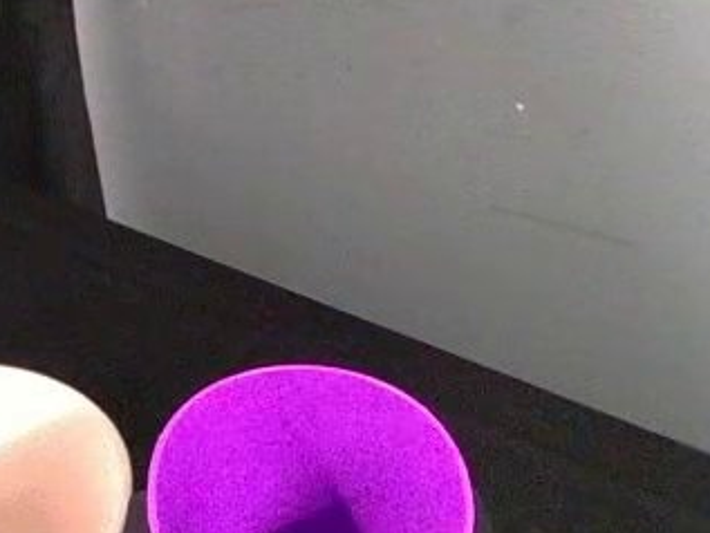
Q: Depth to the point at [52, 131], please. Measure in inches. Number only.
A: 33.8
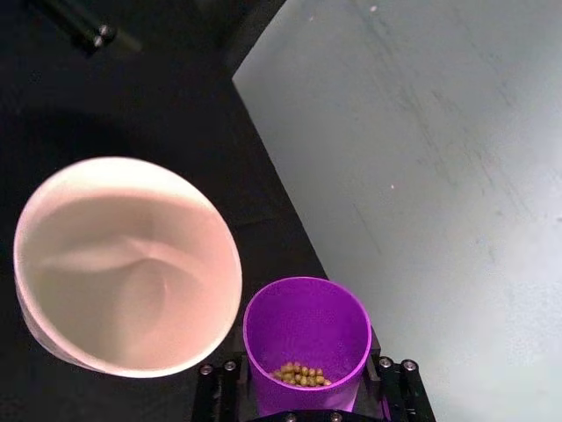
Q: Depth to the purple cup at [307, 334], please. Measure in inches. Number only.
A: 6.7
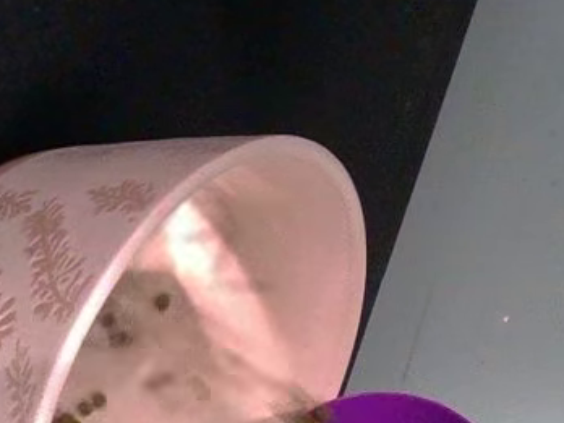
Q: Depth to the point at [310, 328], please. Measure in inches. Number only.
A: 8.9
